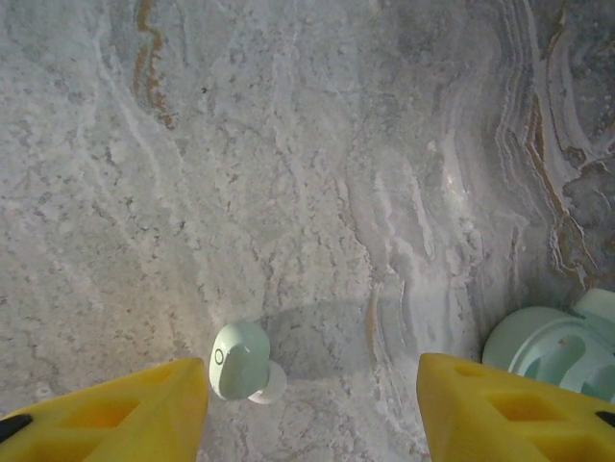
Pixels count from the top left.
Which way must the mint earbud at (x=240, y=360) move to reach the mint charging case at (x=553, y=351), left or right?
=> right
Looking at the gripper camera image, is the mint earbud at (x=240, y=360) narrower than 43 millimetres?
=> yes
